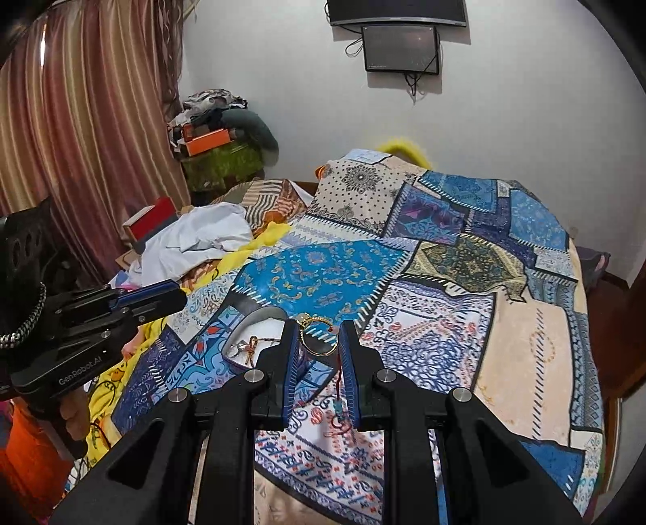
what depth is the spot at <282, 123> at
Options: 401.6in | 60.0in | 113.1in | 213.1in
60.0in
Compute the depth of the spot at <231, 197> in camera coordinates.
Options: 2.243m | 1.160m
1.160m
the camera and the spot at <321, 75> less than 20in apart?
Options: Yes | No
No
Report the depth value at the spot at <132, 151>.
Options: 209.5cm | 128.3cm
128.3cm
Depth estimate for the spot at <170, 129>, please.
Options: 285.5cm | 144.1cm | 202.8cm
144.1cm
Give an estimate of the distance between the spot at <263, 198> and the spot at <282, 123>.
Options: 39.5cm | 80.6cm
80.6cm
